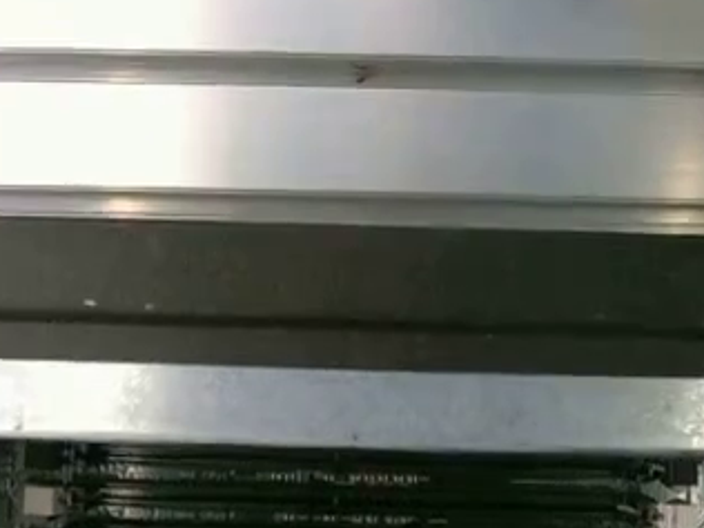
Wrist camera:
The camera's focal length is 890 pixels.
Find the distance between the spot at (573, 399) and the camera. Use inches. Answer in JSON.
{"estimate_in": 2.9}
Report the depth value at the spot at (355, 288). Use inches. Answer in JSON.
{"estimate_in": 2.9}
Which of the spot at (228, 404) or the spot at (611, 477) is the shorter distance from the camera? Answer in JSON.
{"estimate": "spot at (228, 404)"}
